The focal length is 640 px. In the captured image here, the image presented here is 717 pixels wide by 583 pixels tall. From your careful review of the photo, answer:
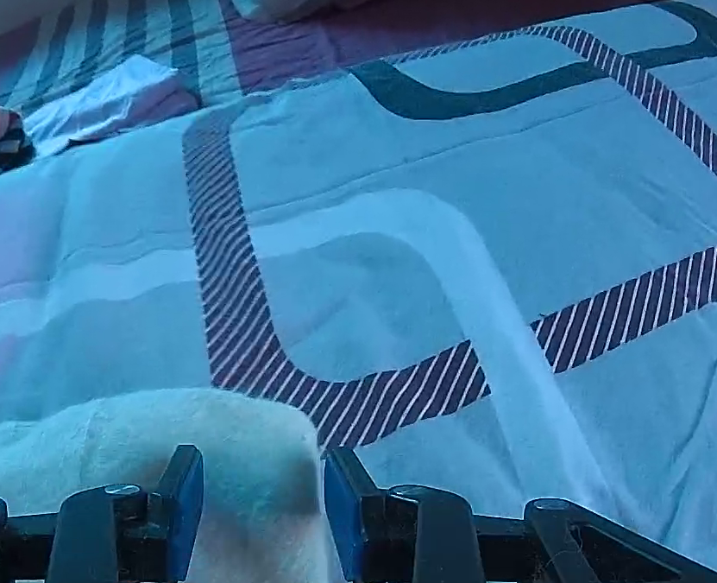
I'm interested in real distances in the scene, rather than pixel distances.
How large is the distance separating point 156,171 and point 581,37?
0.262 metres

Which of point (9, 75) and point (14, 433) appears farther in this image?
point (9, 75)

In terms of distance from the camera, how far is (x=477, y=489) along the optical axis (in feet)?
0.581

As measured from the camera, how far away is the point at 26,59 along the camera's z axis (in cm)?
129.8

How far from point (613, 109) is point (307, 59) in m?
0.769

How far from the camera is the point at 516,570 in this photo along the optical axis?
86 mm

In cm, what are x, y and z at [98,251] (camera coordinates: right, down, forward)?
(-11.8, -1.9, 27.6)

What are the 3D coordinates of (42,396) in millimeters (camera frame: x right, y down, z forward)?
(-118, 40, 220)

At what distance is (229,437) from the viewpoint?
156 millimetres

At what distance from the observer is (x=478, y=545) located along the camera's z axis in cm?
8.7

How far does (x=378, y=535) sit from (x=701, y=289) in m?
0.174

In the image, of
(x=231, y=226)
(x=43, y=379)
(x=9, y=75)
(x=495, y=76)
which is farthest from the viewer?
(x=9, y=75)

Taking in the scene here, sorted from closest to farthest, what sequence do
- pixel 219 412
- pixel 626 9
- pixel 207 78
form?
pixel 219 412 → pixel 626 9 → pixel 207 78

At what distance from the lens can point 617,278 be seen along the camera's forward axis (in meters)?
0.223

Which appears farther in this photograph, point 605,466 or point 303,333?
point 303,333

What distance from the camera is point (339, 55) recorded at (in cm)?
97.4

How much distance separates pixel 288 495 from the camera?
14.3 cm

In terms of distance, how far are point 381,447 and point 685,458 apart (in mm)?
94

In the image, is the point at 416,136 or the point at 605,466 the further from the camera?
the point at 416,136

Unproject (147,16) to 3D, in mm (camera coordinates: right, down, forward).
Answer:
(-459, -625, 1303)

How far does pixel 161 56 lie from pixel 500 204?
1022 mm

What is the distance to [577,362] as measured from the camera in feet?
0.664

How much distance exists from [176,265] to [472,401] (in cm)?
13.7
